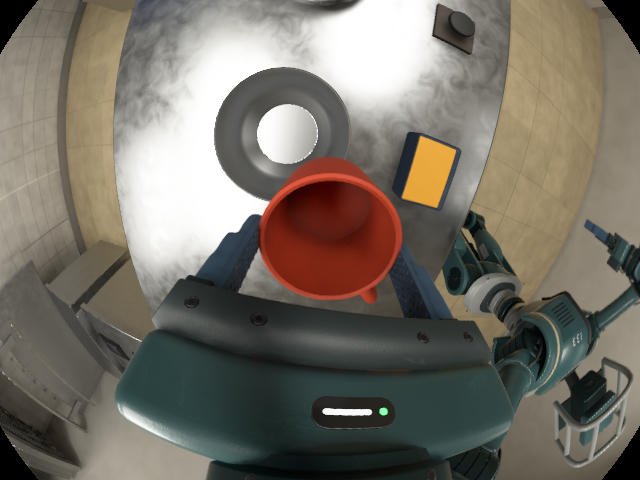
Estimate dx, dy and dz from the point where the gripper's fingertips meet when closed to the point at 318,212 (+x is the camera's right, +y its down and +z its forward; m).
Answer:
(-0.007, -0.026, 0.057)

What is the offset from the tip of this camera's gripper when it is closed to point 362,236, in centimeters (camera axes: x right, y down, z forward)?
(3.3, -0.3, 4.7)

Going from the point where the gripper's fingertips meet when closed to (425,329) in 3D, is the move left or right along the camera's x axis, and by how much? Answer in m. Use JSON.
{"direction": "right", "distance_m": 0.029}

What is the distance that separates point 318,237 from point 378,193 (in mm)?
113

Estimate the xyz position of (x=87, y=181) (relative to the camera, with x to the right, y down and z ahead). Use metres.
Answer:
(-2.396, -0.603, 1.337)

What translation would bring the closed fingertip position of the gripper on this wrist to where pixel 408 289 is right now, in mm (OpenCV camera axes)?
(44, 27, -37)

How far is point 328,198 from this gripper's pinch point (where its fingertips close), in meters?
0.063

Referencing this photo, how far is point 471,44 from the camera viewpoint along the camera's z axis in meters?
0.295

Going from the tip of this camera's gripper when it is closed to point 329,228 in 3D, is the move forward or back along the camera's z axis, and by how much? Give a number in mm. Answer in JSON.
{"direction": "forward", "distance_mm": 65}

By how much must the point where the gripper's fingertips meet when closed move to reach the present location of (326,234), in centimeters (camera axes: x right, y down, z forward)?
(0.1, -0.6, 6.8)

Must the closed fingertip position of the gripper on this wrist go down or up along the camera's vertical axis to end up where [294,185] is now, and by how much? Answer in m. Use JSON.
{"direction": "up", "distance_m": 0.030}

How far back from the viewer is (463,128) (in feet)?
1.378

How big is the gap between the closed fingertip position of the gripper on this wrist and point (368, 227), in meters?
0.060

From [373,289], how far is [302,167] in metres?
0.118

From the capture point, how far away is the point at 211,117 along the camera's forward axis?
427 millimetres

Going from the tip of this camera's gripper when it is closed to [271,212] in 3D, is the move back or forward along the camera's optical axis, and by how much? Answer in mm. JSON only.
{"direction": "back", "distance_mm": 25}

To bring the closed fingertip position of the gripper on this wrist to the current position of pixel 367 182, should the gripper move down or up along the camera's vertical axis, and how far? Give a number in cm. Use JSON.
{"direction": "up", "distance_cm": 3.1}

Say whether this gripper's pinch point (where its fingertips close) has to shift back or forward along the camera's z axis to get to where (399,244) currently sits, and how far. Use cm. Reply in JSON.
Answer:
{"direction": "back", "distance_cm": 2.0}

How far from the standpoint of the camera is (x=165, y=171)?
0.488m

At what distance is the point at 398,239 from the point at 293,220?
11.3 centimetres
